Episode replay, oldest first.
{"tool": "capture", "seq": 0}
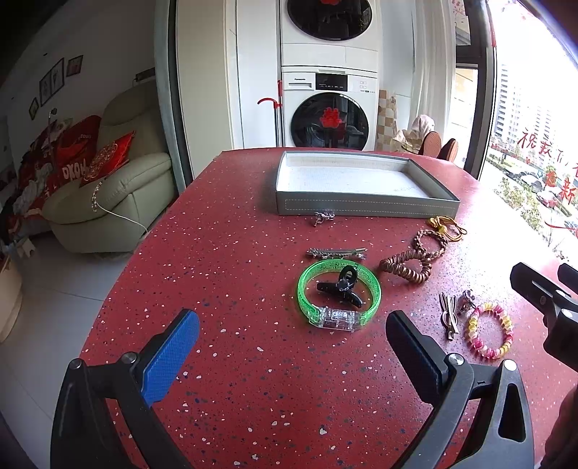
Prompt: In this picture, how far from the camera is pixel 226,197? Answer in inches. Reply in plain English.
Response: By my estimate, pixel 226,197 is 14.3 inches from the camera.

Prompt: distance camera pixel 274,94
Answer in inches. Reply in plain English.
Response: Pixel 274,94 appears at a camera distance of 44.2 inches.

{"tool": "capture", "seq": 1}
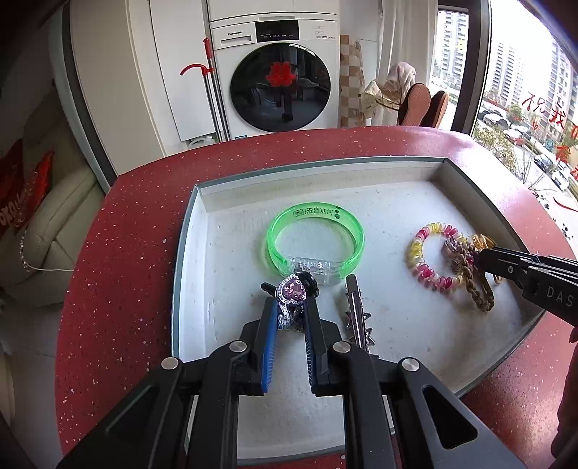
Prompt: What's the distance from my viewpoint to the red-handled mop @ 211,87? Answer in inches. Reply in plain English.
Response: The red-handled mop @ 211,87 sits 26.1 inches from the camera.

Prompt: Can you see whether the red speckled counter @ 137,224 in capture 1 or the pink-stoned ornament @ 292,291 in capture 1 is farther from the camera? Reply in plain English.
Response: Depth comparison of the red speckled counter @ 137,224 in capture 1 and the pink-stoned ornament @ 292,291 in capture 1: the farther is the red speckled counter.

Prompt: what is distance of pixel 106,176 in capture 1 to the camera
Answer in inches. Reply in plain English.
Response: Measured from the camera, pixel 106,176 in capture 1 is 27.7 inches away.

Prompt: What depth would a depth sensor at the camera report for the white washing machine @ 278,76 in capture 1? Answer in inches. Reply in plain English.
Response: Seen from the camera, the white washing machine @ 278,76 in capture 1 lies at a depth of 32.5 inches.

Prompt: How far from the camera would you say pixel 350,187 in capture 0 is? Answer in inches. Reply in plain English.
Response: Looking through the camera, pixel 350,187 in capture 0 is about 14.3 inches away.

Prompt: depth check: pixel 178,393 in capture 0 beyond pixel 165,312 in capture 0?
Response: Nope

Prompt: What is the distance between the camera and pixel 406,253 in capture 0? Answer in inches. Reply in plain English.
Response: The picture puts pixel 406,253 in capture 0 at a depth of 8.5 inches.

